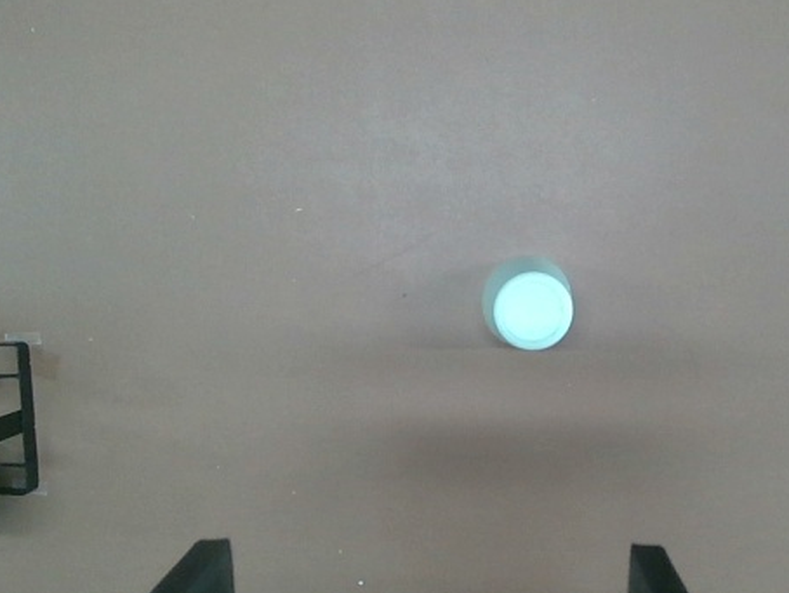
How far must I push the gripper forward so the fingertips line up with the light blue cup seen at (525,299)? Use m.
0.316
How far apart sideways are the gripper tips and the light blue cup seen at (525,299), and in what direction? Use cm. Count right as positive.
4.4
